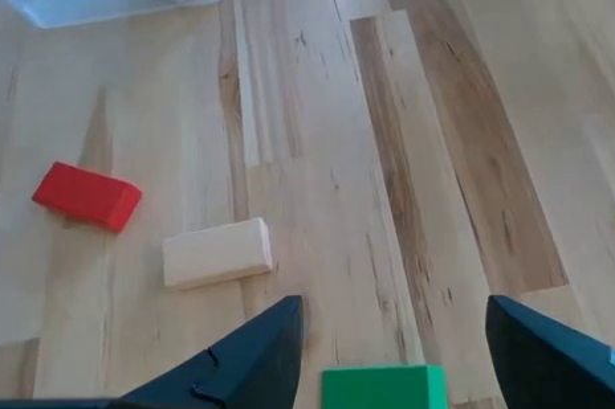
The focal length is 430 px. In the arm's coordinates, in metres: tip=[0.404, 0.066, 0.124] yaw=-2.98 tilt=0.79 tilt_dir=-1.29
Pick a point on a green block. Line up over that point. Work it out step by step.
Green block: at (385, 397)
Where the gripper would land: (409, 370)
Offset right in the picture: about -0.013 m
Offset up in the picture: about -0.012 m
Picture right, in the arm's axes = (cos(yaw), sin(yaw)) = (cos(-2.98), sin(-2.98)) = (-0.987, -0.161)
Picture up, in the arm's axes = (-sin(yaw), cos(yaw)) = (0.161, -0.987)
Move = offset right * picture right + offset up * picture up = -0.013 * (-0.987, -0.161) + (-0.012) * (0.161, -0.987) = (0.011, 0.014) m
New position = tip + move = (0.404, 0.066) + (0.011, 0.014) = (0.415, 0.080) m
Distance to move = sqrt(0.011^2 + 0.014^2) = 0.018 m
Lined up before moving (within 0.02 m)? 0.018 < 0.02, so yes
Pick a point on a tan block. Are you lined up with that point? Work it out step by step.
Tan block: at (216, 254)
Where the gripper would land: (409, 370)
Offset right in the picture: about -0.109 m
Offset up in the picture: about 0.066 m
Picture right, in the arm's axes = (cos(yaw), sin(yaw)) = (cos(-2.98), sin(-2.98)) = (-0.987, -0.161)
Picture up, in the arm's axes = (-sin(yaw), cos(yaw)) = (0.161, -0.987)
Move = offset right * picture right + offset up * picture up = -0.109 * (-0.987, -0.161) + 0.066 * (0.161, -0.987) = (0.118, -0.048) m
New position = tip + move = (0.404, 0.066) + (0.118, -0.048) = (0.522, 0.018) m
Distance to move = sqrt(0.118^2 + (-0.048)^2) = 0.127 m
Lined up (within 0.02 m)? 0.127 >= 0.02, so no
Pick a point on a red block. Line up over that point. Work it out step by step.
Red block: at (85, 195)
Where the gripper would land: (409, 370)
Offset right in the picture: about -0.201 m
Offset up in the picture: about 0.110 m
Picture right, in the arm's axes = (cos(yaw), sin(yaw)) = (cos(-2.98), sin(-2.98)) = (-0.987, -0.161)
Picture up, in the arm's axes = (-sin(yaw), cos(yaw)) = (0.161, -0.987)
Move = offset right * picture right + offset up * picture up = -0.201 * (-0.987, -0.161) + 0.110 * (0.161, -0.987) = (0.216, -0.076) m
New position = tip + move = (0.404, 0.066) + (0.216, -0.076) = (0.620, -0.010) m
Distance to move = sqrt(0.216^2 + (-0.076)^2) = 0.229 m
Lined up before moving (within 0.02 m)? 0.229 >= 0.02, so no
